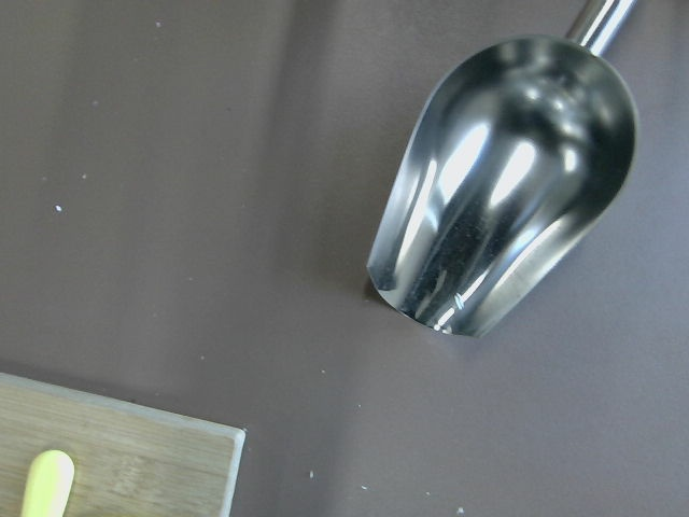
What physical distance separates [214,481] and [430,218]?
0.572 ft

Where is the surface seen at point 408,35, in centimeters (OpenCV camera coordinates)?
(3.4, -12.2, 27.3)

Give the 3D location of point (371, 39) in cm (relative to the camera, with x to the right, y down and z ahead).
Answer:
(1.4, -12.0, 27.5)

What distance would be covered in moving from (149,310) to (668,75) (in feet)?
1.01

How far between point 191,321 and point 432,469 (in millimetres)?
154

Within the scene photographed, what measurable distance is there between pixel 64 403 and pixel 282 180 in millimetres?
166

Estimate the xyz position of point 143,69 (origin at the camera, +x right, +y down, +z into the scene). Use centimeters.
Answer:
(-11.5, -10.7, 28.4)

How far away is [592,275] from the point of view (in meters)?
0.26

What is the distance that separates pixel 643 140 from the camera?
26.3 cm

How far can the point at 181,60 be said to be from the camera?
0.28 metres

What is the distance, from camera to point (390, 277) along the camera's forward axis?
253 mm

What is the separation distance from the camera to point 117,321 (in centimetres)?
28.0

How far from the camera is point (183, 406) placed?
276 millimetres

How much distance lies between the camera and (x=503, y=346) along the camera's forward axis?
265mm

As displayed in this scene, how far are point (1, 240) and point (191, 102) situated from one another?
0.446 ft

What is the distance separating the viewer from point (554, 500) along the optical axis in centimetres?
26.1

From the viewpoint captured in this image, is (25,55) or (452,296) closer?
(452,296)

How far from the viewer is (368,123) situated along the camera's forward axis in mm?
274

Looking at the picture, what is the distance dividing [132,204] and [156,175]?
21 millimetres

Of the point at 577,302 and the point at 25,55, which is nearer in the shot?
the point at 577,302
